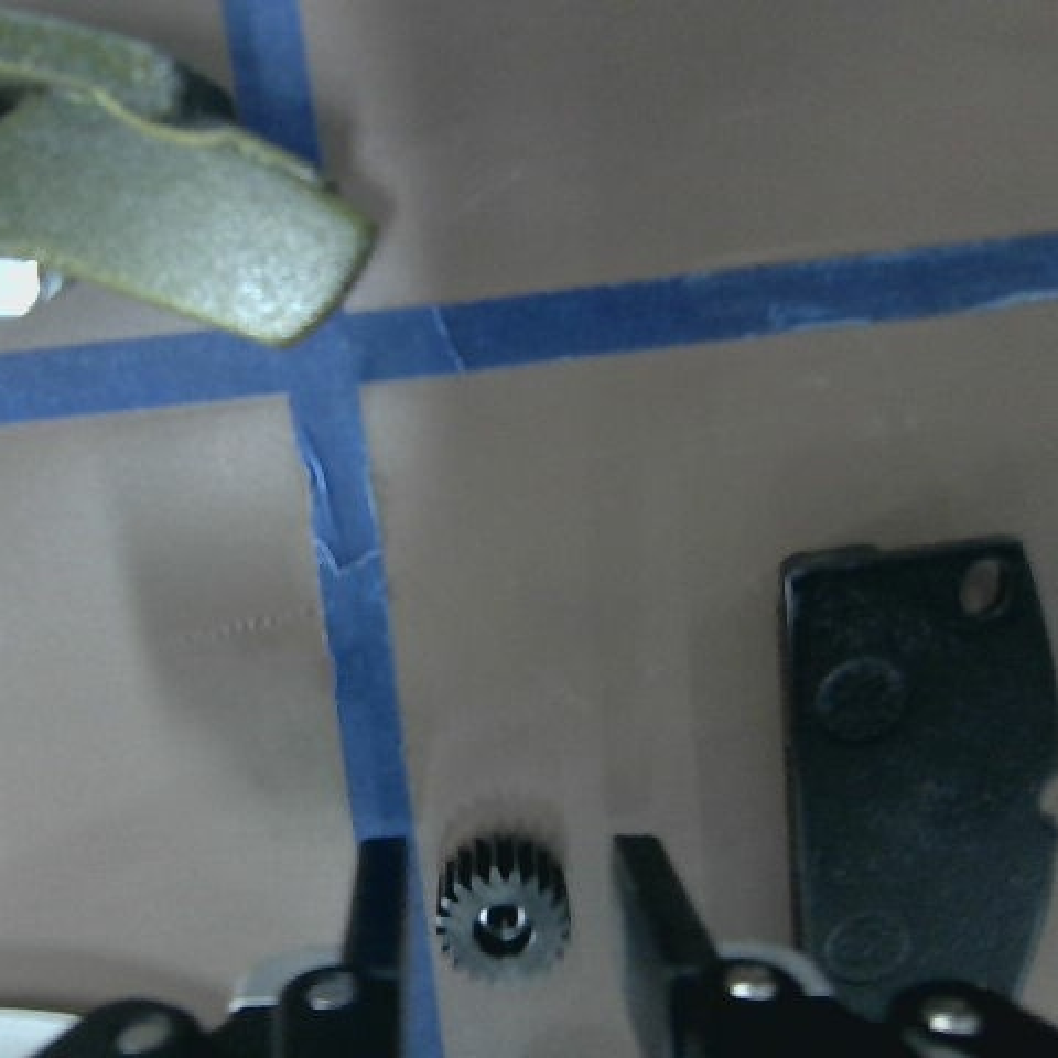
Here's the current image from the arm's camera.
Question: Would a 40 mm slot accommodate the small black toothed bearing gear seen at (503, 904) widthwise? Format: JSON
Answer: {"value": true}

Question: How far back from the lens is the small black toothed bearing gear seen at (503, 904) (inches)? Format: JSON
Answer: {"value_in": 6.3}

